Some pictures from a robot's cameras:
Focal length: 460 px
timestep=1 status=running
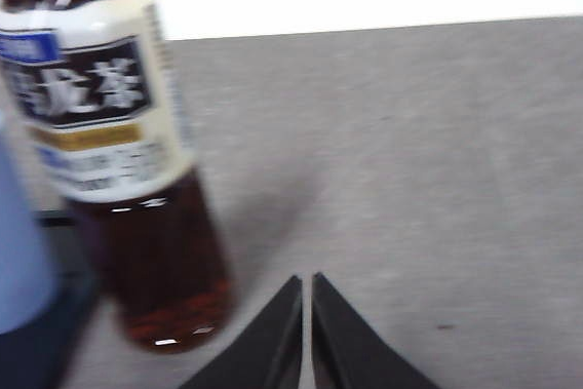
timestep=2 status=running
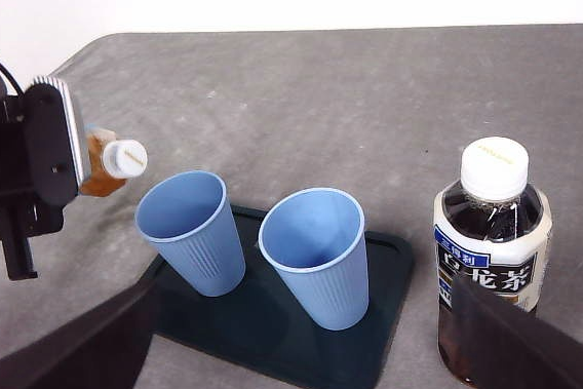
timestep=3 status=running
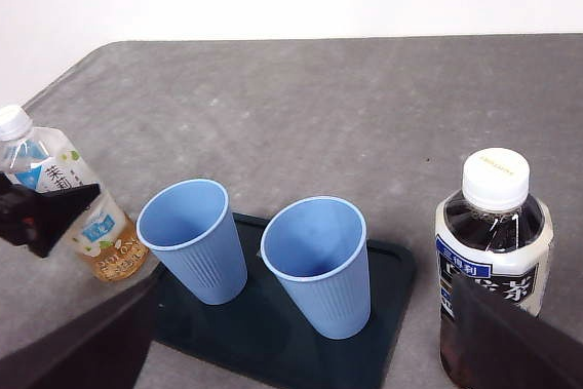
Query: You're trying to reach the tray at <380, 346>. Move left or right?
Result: Right
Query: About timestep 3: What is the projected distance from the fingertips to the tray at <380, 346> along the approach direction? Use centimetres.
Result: Approx. 20.5 centimetres
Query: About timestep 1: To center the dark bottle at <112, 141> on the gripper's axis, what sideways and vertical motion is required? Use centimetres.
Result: 7.2 centimetres left; 2.3 centimetres up
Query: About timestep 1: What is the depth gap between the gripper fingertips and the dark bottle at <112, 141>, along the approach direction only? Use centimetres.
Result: Approx. 6.1 centimetres
